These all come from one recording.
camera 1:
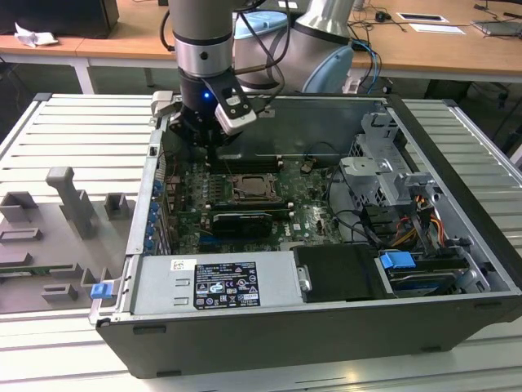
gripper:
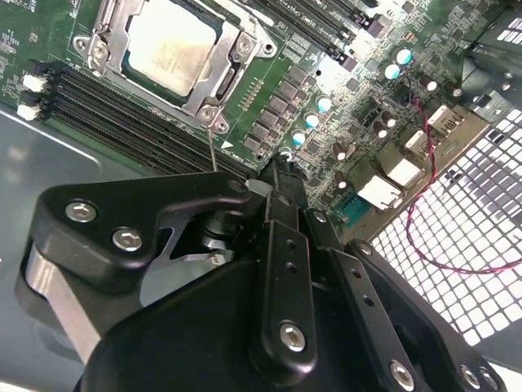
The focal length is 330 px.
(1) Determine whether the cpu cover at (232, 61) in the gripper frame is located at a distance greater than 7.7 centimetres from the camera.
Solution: yes
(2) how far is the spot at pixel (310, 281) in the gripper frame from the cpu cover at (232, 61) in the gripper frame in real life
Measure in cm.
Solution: 14.5 centimetres
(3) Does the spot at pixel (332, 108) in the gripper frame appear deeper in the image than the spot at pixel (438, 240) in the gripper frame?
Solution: yes
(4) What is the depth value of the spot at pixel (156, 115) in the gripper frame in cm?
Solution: 20.8 centimetres
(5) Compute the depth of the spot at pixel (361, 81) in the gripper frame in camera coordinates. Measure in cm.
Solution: 19.2 centimetres
